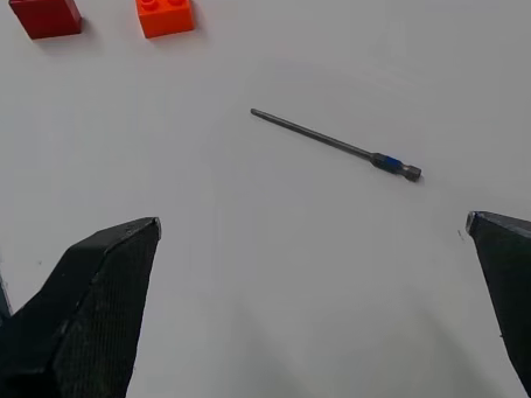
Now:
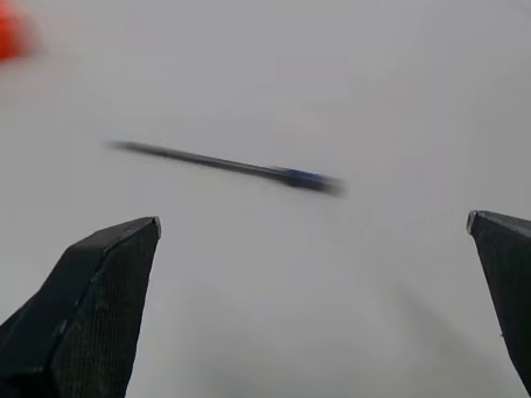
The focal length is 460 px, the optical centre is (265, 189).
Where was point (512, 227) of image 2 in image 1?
on the gripper
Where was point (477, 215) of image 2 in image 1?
on the gripper
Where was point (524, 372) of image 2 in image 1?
on the gripper
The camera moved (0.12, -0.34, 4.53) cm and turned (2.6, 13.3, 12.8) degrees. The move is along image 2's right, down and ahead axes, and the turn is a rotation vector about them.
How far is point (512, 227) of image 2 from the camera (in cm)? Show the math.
In image 1: it moves with the camera, so can't triangulate
Depth by eye ~ 8.5 cm
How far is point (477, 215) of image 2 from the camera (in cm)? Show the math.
In image 1: it moves with the camera, so can't triangulate
Depth by eye ~ 10.0 cm
